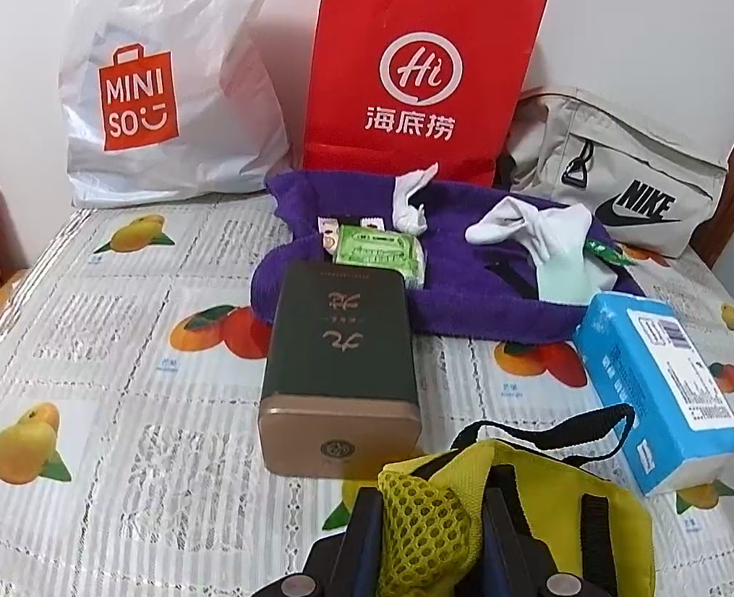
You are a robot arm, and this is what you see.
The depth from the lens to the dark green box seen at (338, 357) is 225 mm.
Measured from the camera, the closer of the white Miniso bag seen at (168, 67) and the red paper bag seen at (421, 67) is the white Miniso bag.
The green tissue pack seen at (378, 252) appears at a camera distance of 354 mm.
